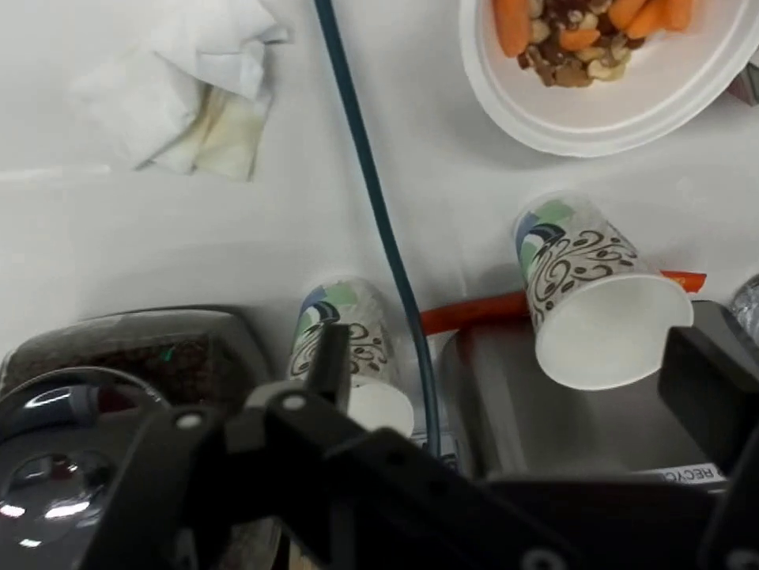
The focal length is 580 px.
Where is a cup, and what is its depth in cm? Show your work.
Position in the image: (607, 305)
Edge pixels: (535, 349), (632, 245)
Size in pixels = sqrt((632 - 535)**2 + (349 - 245)**2) = 142 px
Physical size ~ 8.3 cm
Distance = focal length * physical size / size in pixels = 580 * 8.3 / 142 = 33.9 cm
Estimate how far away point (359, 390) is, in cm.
33.4
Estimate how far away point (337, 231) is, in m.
0.403
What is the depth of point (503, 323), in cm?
45.6
